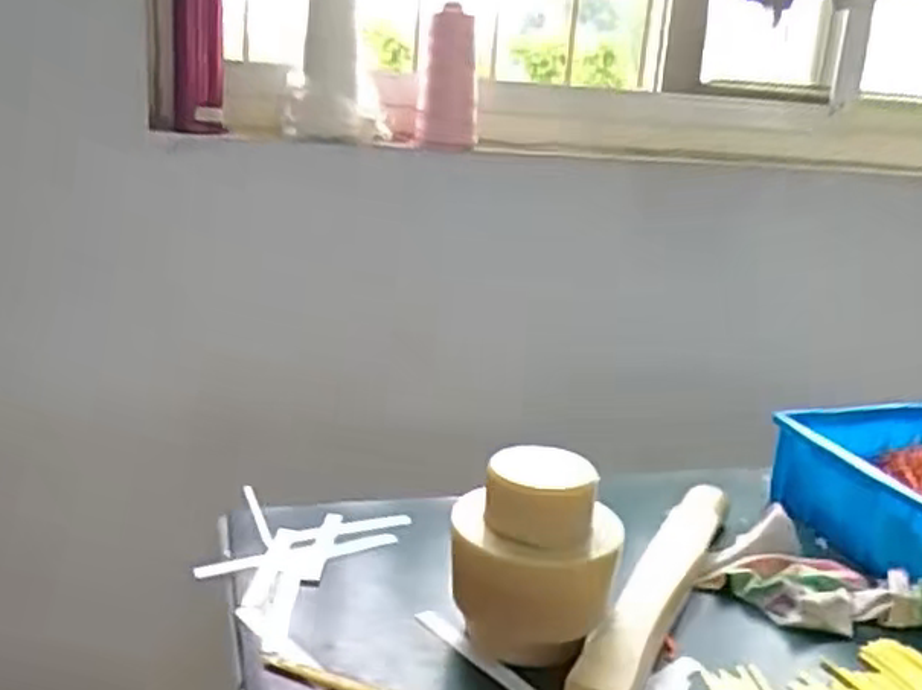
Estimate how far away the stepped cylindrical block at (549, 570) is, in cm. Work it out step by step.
Edges: (538, 445), (538, 667)
Actual span: about 14.6 cm
Apparent span = 667 - 445 = 222 px
Focal length: about 950 px
Depth = focal length * actual span / apparent span = 950 * 14.6 / 222 = 62.5 cm
